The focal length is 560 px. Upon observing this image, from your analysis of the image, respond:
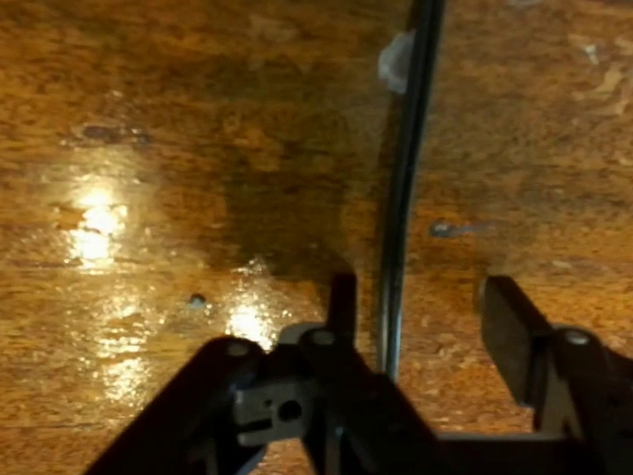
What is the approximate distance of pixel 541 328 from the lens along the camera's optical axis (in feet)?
0.445

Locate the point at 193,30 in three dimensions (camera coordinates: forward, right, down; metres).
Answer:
(0.137, -0.030, -0.050)

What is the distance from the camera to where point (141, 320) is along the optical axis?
16.1cm

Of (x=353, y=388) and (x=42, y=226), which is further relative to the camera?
(x=42, y=226)

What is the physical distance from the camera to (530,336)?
13.9 centimetres

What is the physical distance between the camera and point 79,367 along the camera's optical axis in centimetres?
16.3

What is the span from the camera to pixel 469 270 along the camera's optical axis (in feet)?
0.561

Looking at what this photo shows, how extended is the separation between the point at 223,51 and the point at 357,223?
59 millimetres

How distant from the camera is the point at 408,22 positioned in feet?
0.470

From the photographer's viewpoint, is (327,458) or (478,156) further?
(478,156)

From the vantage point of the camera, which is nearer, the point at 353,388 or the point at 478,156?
the point at 353,388

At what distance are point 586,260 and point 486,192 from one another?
44mm

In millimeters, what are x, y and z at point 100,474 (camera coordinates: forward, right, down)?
(84, -33, 36)

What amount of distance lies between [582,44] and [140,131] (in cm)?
12.0

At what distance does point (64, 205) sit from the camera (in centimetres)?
14.6

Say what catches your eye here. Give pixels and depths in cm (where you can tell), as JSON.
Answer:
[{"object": "cable", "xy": [408, 159]}, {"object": "brown table", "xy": [20, 401], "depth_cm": 16.4}]

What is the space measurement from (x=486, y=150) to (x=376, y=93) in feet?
0.119

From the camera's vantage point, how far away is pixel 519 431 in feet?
0.651
